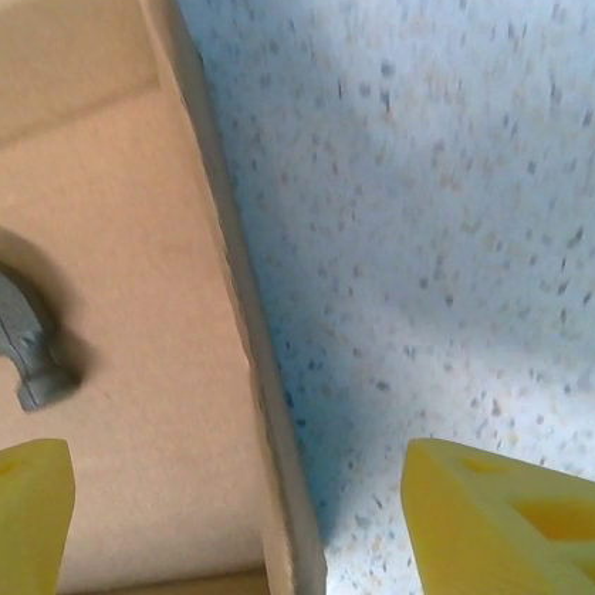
**Question:** Would the fingertips move past the hammer at (x=19, y=331) with the gripper advancing 20 cm?
(A) Yes
(B) No
**Answer:** (A) Yes

**Question:** Which sideways direction should the gripper take to stay clear of the hammer at (x=19, y=331)?
(A) left
(B) right
**Answer:** (B) right

